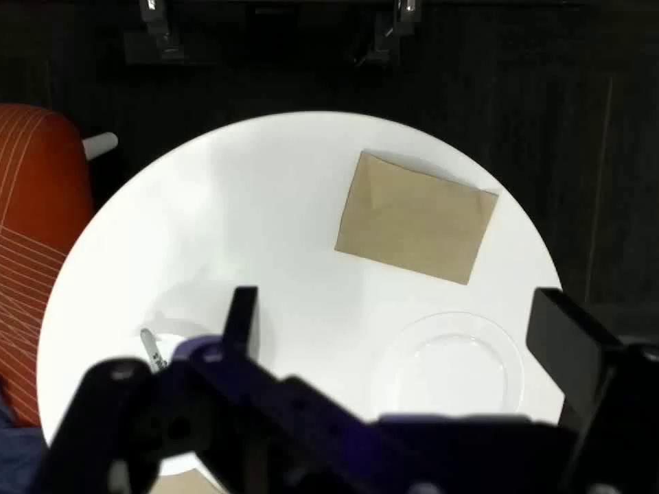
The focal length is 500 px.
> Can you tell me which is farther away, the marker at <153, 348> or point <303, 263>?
The farther one is point <303, 263>.
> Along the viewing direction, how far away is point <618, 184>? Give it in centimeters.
That's 138.5 cm.
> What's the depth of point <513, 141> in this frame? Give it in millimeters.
Around 1325 mm.
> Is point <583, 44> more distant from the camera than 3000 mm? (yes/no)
no
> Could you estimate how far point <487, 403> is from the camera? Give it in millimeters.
Estimated at 610 mm.
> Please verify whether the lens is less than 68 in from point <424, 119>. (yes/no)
yes
